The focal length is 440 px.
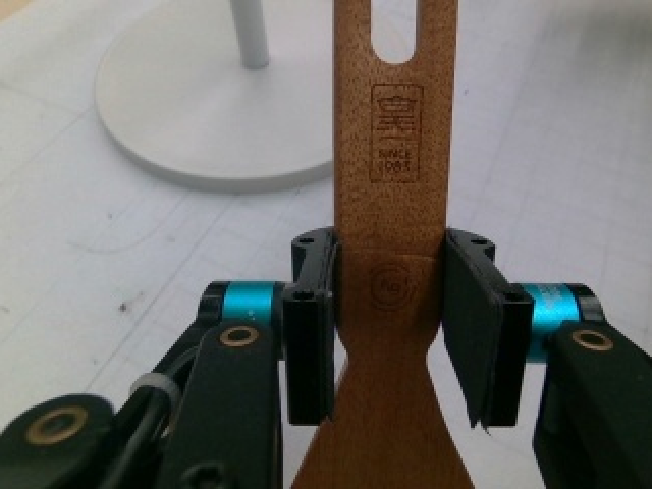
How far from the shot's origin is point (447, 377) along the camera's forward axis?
0.195 m

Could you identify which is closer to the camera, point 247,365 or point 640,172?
point 247,365

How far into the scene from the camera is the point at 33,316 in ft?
0.712

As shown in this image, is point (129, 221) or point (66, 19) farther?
point (66, 19)

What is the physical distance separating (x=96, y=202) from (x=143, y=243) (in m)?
0.043

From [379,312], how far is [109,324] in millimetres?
168

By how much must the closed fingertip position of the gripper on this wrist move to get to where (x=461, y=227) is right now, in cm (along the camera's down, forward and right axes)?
(-1.7, 12.5, 5.9)

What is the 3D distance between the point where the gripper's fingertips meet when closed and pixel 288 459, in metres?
0.108

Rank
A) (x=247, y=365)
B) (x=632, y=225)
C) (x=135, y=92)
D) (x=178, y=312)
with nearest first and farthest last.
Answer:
(x=247, y=365) < (x=178, y=312) < (x=632, y=225) < (x=135, y=92)

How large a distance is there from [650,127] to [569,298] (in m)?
0.275

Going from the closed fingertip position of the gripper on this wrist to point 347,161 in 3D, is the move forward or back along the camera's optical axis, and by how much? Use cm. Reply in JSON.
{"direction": "back", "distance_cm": 2.7}

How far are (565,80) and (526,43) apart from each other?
4.6 centimetres

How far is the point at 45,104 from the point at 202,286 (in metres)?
0.184

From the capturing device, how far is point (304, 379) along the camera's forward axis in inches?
2.92

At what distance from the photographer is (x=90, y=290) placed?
224mm

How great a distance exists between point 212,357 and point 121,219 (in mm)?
208

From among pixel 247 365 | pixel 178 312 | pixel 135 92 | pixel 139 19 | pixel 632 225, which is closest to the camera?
pixel 247 365

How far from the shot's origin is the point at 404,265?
0.089 m

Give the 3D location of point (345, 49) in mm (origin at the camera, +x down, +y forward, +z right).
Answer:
(-37, 84, 4)

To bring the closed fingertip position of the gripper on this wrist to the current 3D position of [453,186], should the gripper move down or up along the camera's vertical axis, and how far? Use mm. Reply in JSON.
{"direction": "up", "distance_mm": 41}

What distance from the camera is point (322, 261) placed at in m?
0.082

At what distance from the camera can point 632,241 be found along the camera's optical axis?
0.231 m

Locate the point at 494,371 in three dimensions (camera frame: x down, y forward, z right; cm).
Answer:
(2.1, 7.2, 2.8)

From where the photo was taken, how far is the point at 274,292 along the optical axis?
0.083m

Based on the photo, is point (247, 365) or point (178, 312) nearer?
point (247, 365)

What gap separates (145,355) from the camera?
205mm

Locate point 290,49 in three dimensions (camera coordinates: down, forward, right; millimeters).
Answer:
(-135, 307, -24)
